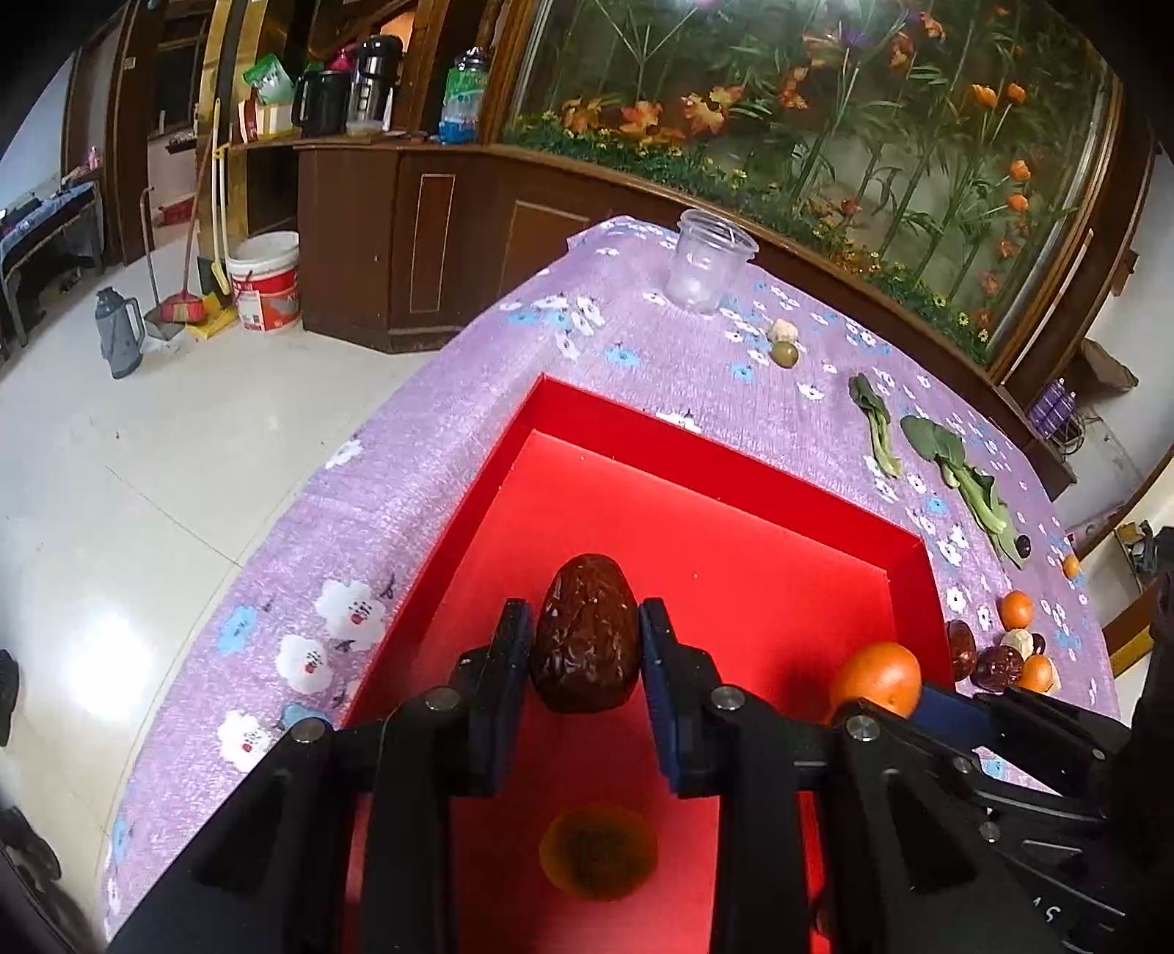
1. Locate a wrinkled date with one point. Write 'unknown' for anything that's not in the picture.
(585, 641)
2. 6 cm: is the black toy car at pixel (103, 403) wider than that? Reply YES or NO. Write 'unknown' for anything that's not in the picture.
unknown
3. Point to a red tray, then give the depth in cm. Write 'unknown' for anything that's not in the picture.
(704, 470), 21.6 cm
